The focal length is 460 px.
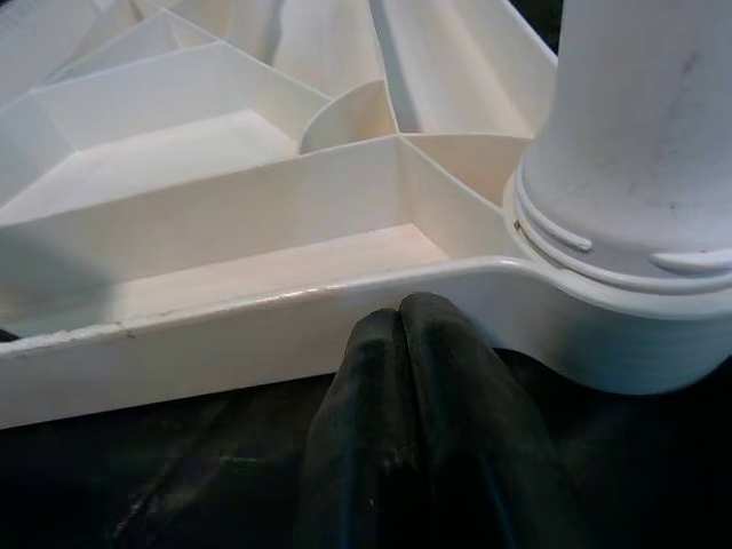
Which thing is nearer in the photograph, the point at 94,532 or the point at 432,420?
the point at 432,420

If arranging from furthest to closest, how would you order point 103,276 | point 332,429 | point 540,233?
point 103,276 > point 540,233 > point 332,429

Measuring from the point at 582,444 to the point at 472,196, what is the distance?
5.9 cm

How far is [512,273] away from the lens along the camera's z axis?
0.084m

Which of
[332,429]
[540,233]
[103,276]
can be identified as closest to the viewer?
[332,429]

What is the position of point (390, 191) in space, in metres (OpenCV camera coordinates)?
(0.008, -0.023, 0.140)

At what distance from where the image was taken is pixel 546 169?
8.0 cm

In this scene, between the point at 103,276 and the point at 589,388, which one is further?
the point at 103,276

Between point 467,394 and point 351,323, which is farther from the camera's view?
point 351,323

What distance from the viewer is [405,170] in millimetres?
135

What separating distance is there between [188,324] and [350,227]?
0.071 meters

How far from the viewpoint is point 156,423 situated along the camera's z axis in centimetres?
11.2

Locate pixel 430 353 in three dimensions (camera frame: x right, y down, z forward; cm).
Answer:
(1.0, 1.3, 7.0)

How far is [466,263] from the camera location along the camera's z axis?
8.7cm

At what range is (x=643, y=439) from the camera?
91mm

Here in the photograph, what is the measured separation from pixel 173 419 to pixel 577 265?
97mm

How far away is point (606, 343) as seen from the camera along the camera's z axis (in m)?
0.084

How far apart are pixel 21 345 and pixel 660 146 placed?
116mm

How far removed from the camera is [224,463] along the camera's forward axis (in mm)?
104

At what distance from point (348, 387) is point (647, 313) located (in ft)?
0.164

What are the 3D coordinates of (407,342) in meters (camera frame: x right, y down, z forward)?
(0.007, 0.012, 0.075)

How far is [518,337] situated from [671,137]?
0.048 metres

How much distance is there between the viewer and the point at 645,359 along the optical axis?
0.276 ft
